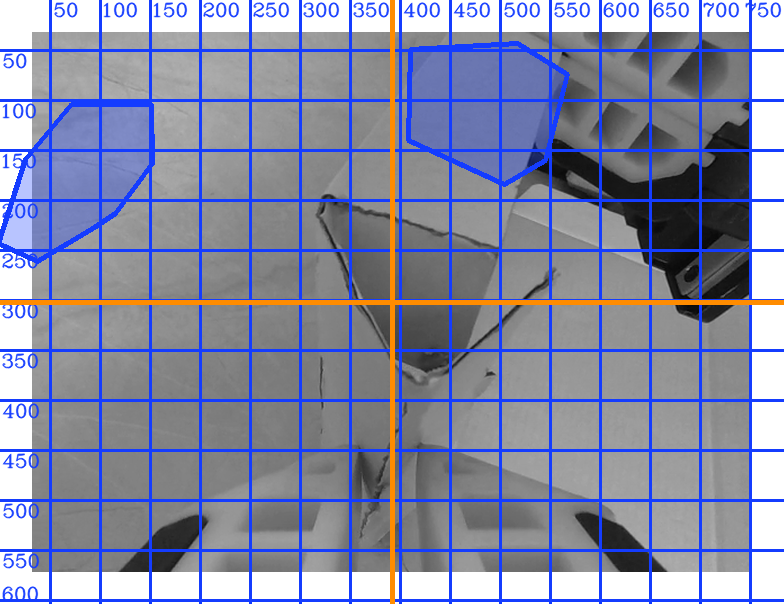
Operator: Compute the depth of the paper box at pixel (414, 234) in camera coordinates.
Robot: 68 mm
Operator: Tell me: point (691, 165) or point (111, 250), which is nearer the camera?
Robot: Point (691, 165)
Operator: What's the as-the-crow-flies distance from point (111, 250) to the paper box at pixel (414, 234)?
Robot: 178 mm
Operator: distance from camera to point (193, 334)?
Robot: 186 mm
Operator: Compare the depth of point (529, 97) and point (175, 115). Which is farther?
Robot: Point (175, 115)
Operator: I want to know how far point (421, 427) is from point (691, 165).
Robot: 97 mm
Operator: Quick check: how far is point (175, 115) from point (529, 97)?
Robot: 218 mm
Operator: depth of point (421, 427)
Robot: 78 mm
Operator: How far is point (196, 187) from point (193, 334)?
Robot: 83 mm
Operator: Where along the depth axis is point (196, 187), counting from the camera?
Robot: 223 mm
